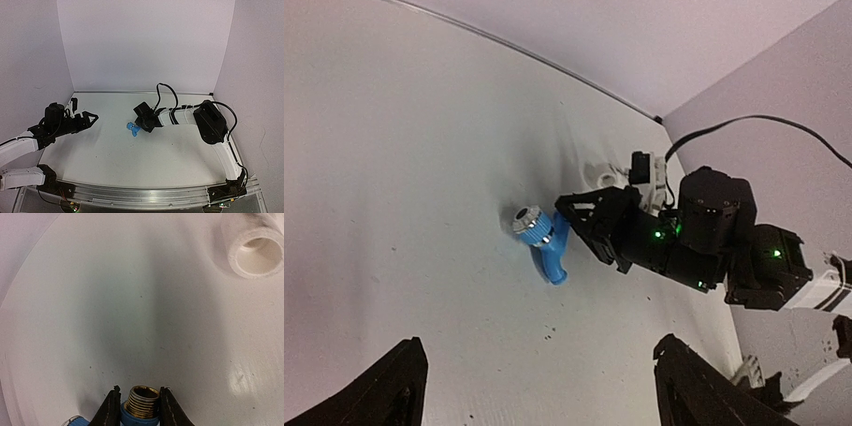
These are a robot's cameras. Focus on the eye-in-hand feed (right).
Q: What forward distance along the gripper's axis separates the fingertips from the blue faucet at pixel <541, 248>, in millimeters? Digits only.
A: 228
